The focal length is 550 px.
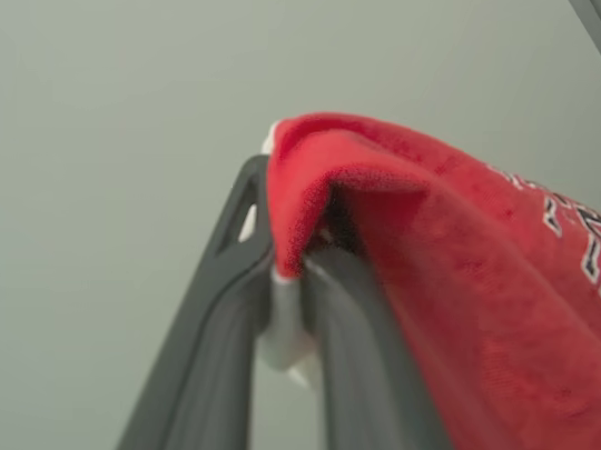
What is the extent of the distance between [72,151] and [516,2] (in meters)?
0.498

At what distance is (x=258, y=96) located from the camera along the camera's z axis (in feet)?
1.619

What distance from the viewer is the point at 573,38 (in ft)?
2.097

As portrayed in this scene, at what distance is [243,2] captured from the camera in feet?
1.529

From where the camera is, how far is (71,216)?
0.447m

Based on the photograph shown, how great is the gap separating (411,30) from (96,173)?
34.2cm

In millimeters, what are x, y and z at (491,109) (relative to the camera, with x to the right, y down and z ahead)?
(214, -130, 612)

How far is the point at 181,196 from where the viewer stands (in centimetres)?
48.4

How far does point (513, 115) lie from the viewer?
0.626m

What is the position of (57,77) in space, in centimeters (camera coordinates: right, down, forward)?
(-19.4, -11.7, 41.4)

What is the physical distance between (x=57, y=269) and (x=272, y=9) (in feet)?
0.968

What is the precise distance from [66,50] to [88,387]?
0.290 meters

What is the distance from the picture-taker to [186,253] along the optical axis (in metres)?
0.499

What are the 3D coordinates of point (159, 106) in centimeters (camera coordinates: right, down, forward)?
(-12.1, -10.2, 45.6)

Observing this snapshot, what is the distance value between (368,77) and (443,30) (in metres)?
0.104

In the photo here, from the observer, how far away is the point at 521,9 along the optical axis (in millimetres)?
600

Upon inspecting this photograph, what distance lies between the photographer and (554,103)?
0.647 meters
